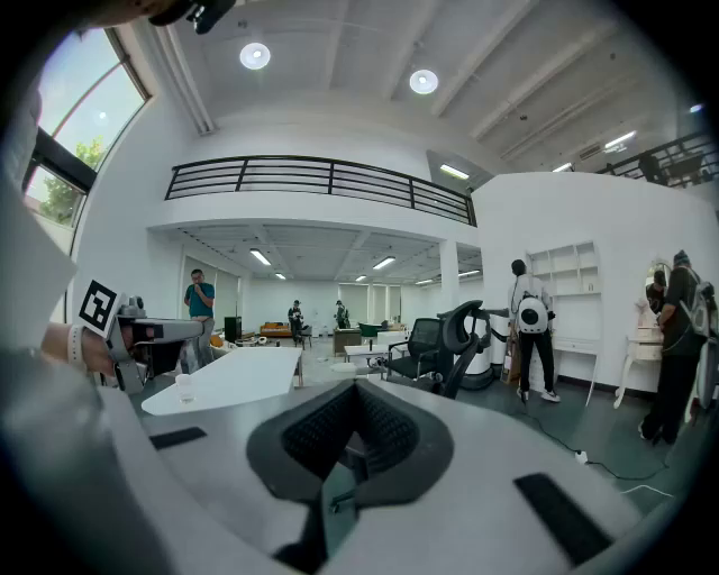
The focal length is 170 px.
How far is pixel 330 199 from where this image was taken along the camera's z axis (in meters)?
2.25

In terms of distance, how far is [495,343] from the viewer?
203.7 centimetres

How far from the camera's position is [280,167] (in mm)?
2250

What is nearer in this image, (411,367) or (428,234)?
(411,367)

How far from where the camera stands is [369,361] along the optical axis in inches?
95.01

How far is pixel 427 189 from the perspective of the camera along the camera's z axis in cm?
303.2

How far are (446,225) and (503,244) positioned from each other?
110.4cm

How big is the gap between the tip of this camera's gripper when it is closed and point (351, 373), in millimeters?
1969

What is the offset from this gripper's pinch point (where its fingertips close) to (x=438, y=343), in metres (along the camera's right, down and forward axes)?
(0.957, 0.542, 1.787)

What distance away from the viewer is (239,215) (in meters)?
1.94

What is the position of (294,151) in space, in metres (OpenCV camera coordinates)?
(-1.162, -2.566, 2.414)

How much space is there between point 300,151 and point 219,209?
1756 millimetres

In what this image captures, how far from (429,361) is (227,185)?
12.843ft

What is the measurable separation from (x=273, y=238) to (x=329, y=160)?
6.255 feet

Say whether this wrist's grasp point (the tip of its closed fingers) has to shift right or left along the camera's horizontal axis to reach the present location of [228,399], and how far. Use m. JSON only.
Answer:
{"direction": "left", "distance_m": 0.538}

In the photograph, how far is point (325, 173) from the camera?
244.6 cm

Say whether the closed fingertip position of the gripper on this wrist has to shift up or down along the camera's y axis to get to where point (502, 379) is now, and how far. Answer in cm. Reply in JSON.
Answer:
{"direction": "down", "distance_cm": 115.1}

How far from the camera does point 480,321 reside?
6.178ft

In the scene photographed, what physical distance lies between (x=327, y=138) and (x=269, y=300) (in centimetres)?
514.2

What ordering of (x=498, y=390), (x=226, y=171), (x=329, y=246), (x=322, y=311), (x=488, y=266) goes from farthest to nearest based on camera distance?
(x=322, y=311) > (x=329, y=246) > (x=488, y=266) > (x=226, y=171) > (x=498, y=390)

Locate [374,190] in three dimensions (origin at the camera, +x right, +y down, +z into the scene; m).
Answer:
(0.262, -1.807, 2.691)

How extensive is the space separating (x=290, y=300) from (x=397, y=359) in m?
4.76

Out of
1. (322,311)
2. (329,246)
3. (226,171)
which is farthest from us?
(322,311)

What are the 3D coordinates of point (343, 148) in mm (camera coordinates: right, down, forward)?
(-312, -2760, 2649)

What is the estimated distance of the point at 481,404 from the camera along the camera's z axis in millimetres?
1454

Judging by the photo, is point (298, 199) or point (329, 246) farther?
point (329, 246)
